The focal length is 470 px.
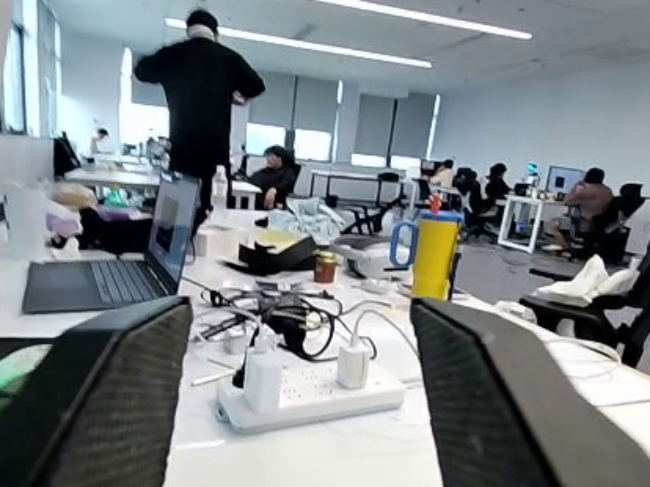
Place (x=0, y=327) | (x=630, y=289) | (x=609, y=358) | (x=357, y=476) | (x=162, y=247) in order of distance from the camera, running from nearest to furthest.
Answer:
(x=357, y=476) → (x=0, y=327) → (x=609, y=358) → (x=162, y=247) → (x=630, y=289)

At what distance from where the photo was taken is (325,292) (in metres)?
1.043

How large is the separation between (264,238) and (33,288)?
68.3cm

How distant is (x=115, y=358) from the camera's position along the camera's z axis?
66mm

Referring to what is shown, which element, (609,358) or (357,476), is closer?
(357,476)

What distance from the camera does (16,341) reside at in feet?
2.114

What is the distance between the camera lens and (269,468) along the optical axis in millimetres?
436

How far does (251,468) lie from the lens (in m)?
0.433

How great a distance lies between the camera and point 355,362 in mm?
558

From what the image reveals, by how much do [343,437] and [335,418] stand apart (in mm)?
35

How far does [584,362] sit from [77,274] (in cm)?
97.0

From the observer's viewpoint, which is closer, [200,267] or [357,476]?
[357,476]

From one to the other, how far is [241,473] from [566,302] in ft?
4.586

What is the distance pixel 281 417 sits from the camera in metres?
0.500

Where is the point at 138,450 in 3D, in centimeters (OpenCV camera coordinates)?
(-3.0, 3.4, 7.4)

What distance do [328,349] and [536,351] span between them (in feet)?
2.226

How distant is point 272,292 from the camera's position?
1002 millimetres

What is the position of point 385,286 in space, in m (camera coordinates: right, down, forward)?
(0.139, 0.102, 1.103)

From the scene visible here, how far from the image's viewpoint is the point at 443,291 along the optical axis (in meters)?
0.961

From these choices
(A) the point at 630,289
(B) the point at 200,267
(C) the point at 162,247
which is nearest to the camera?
(C) the point at 162,247

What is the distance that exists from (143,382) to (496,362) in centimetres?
5.5

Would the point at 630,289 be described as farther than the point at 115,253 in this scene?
Yes

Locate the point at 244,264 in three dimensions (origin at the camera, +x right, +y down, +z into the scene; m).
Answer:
(-0.213, 0.057, 1.237)
